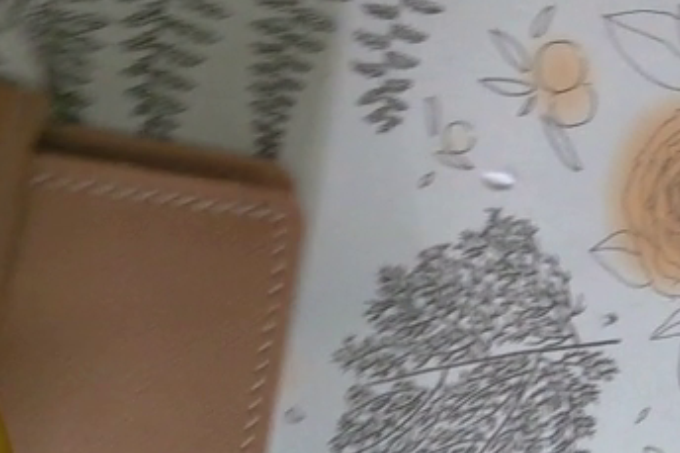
Distance from the jaw tips to the point at x=109, y=347 along the approach axis? Answer in cm. -> 1.8
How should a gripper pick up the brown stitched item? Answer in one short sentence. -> Grip it gently by an edge so its surface isn't scratched or creased.
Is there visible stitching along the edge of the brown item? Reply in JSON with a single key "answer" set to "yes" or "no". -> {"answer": "yes"}
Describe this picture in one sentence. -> A brown leather-like item with pale stitching lies on a light surface printed with dark leafy plants and orange flowers and fruit.
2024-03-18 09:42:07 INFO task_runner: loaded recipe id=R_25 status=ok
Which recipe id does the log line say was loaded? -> R_25
